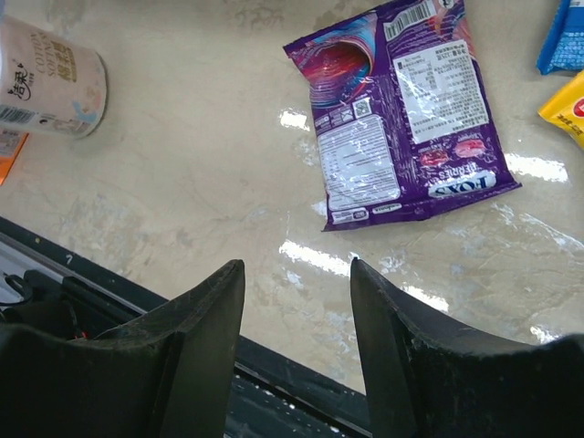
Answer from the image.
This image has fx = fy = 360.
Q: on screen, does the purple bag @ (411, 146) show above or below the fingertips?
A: above
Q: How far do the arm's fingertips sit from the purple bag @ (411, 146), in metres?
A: 0.147
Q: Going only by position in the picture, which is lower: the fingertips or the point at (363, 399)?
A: the point at (363, 399)
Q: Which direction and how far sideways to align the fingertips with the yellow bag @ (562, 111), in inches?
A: 6.3 right
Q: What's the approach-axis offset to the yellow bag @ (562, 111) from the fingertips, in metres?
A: 0.109
